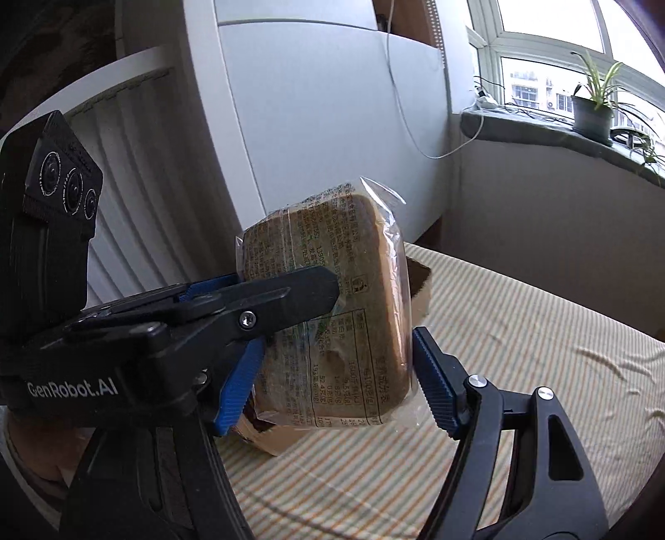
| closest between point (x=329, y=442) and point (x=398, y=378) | Point (x=398, y=378). |
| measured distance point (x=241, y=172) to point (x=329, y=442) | 29.3 centimeters. |
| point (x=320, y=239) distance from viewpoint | 10.5 centimeters. |
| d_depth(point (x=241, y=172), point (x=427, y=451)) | 9.4 centimeters. |
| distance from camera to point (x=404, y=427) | 19.3 centimeters. |
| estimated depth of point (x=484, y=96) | 67.0 centimeters. |
